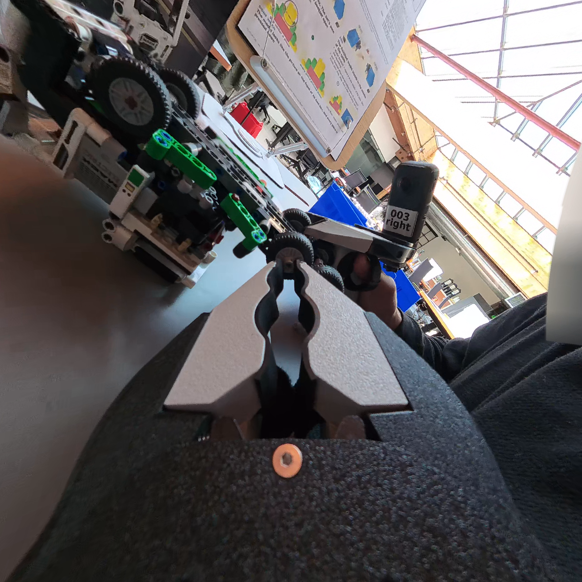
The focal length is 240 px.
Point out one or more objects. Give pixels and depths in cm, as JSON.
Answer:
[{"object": "clipboard", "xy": [315, 63], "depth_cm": 44.7}]

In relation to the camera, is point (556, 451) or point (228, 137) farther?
point (228, 137)

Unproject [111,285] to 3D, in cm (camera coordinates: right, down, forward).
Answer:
(-10.9, -0.3, 14.7)

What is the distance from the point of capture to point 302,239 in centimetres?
15.3

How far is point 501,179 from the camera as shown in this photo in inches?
179.42

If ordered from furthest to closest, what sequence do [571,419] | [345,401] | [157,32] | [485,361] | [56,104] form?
[157,32] → [485,361] → [571,419] → [56,104] → [345,401]

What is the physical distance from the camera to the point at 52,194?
0.151 m

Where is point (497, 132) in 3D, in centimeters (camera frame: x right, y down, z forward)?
(401.0, -307.4, 474.0)

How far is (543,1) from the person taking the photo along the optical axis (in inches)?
153.51

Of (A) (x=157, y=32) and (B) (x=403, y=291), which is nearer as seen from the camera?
(A) (x=157, y=32)

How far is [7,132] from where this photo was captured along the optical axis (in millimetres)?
115

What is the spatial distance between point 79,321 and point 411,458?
15.3 cm

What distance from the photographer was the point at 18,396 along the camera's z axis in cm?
9.6

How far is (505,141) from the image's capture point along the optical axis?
463.9 cm

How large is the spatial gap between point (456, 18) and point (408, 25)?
23.742 feet

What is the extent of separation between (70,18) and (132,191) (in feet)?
0.227

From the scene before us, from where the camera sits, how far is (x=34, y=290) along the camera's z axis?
0.118 meters

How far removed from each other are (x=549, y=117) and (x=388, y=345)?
7538 mm
